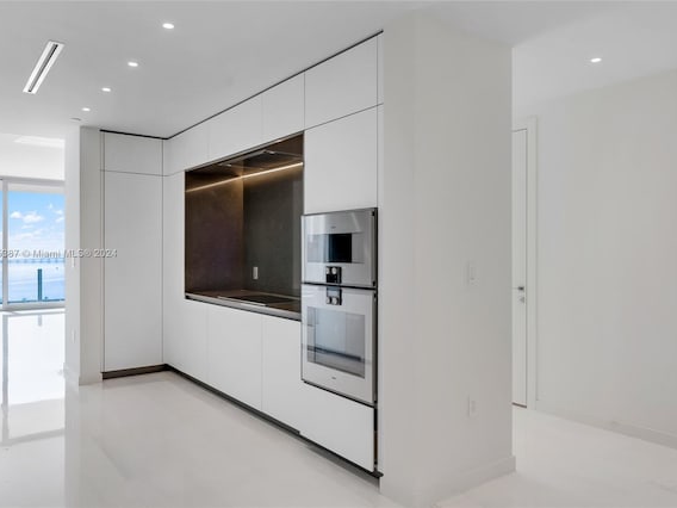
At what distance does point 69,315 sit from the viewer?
563 cm

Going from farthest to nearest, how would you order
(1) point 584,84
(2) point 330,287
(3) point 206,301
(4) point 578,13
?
(3) point 206,301 > (1) point 584,84 > (2) point 330,287 > (4) point 578,13

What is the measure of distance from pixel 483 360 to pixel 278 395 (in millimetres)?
1584

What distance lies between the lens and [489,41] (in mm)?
3037

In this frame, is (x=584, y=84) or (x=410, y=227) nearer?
(x=410, y=227)

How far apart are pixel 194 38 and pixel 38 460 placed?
282 centimetres

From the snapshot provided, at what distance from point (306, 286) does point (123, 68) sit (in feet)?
6.51

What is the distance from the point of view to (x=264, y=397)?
13.1 ft

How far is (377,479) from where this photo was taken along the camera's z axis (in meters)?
3.00

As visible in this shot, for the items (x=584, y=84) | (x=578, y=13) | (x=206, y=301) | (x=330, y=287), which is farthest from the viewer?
(x=206, y=301)

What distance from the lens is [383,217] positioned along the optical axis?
113 inches

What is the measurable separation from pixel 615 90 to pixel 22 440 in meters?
5.03

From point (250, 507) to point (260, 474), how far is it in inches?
16.5

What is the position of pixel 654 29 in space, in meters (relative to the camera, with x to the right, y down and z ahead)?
(1.80, -1.28, 2.90)

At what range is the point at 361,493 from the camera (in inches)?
112

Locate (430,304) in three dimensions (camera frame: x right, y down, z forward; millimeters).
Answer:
(492, 270, 2737)

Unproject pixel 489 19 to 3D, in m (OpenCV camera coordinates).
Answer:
(0.81, -1.26, 2.75)

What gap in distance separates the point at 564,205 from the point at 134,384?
4397 millimetres

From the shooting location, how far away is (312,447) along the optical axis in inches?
139

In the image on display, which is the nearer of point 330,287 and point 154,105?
point 330,287

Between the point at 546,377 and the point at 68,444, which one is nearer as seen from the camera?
the point at 68,444

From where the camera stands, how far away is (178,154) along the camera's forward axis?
217 inches

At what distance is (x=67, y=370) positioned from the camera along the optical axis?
5.68 m
